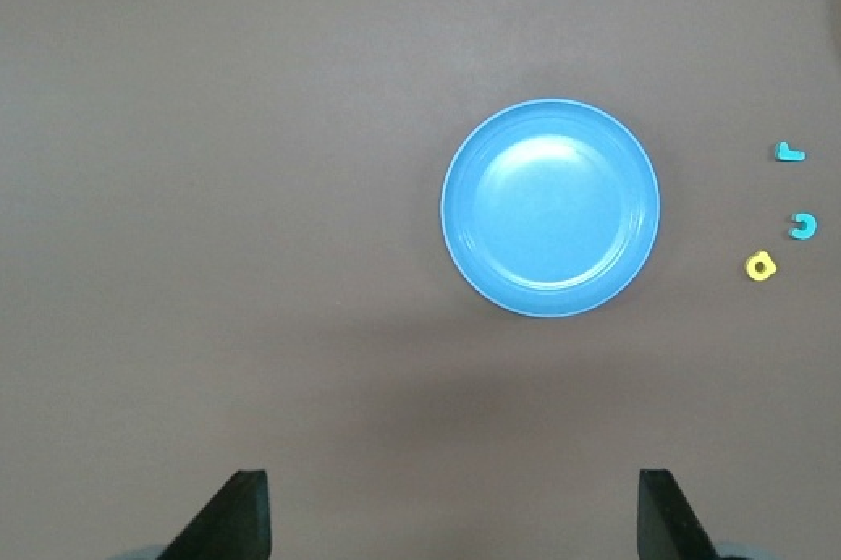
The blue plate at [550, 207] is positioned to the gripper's right.
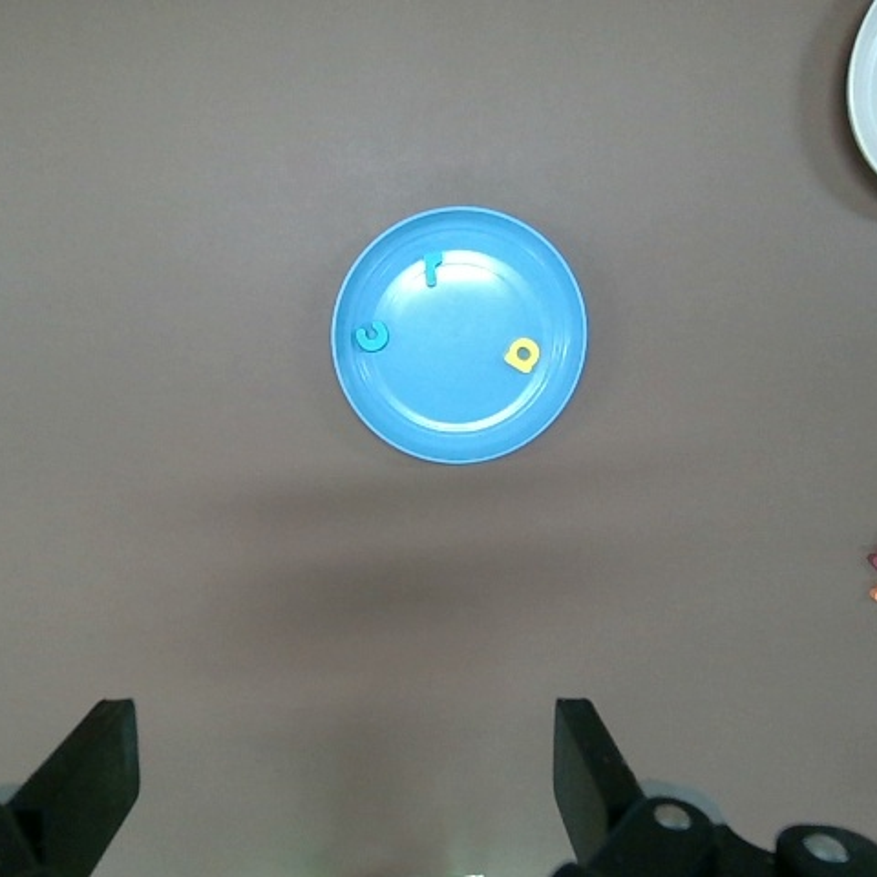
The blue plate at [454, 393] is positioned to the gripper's right.
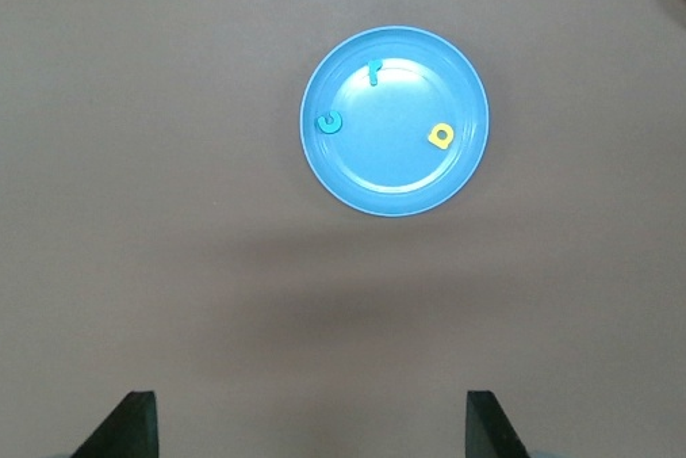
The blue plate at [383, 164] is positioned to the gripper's right.
